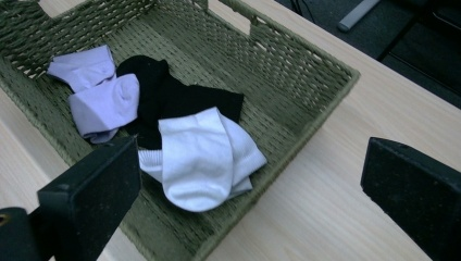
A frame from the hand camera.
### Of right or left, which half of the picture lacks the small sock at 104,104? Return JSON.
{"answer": "right"}

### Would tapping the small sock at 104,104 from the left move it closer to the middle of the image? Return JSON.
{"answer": "yes"}

